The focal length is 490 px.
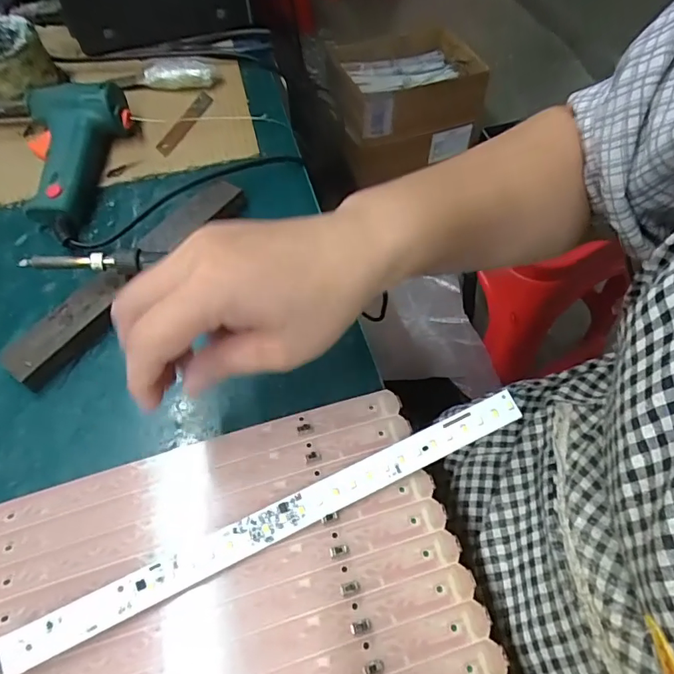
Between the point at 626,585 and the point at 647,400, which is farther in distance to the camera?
the point at 626,585

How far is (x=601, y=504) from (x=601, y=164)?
0.189 meters

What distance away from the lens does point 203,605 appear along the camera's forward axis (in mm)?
243

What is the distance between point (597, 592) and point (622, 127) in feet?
0.787

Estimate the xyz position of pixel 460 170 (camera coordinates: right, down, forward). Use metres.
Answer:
(0.073, -0.098, 0.288)

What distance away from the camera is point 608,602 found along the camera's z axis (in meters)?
0.247

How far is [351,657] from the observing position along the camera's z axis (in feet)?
0.752

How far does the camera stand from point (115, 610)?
0.235 meters

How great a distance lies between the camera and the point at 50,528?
26.9cm

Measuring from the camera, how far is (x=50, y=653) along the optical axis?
0.737 ft

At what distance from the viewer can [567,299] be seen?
84.3cm

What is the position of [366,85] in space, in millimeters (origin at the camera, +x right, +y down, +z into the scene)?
(81, -692, 1350)

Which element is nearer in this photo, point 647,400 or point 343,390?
point 647,400

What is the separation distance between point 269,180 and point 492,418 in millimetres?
269

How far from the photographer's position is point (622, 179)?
26.0 cm

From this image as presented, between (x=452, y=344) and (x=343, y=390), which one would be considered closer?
(x=343, y=390)

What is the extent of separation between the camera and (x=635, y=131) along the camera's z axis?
250 millimetres

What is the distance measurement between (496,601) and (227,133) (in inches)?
17.11

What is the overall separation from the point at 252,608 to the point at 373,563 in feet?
0.209

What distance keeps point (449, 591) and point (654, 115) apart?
0.256 m

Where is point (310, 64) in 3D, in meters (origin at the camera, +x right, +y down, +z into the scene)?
(-0.098, -1.018, 1.832)

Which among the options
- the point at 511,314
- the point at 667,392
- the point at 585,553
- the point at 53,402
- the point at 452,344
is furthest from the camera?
the point at 511,314

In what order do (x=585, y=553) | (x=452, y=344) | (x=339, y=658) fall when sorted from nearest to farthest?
(x=339, y=658) → (x=585, y=553) → (x=452, y=344)
